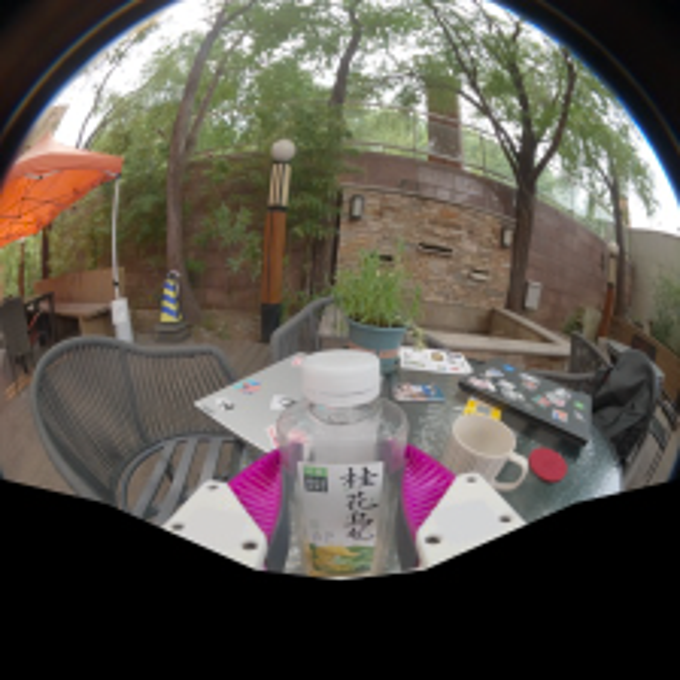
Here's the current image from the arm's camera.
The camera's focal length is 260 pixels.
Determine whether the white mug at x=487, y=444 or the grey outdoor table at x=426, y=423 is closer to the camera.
The white mug.
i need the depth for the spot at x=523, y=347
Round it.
Approximately 205 centimetres.
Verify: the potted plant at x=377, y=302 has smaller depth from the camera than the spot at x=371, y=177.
Yes.
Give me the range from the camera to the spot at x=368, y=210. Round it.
Approximately 310 centimetres.
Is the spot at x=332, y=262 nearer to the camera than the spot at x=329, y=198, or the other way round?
The spot at x=329, y=198.
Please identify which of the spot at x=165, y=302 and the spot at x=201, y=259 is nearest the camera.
The spot at x=165, y=302.
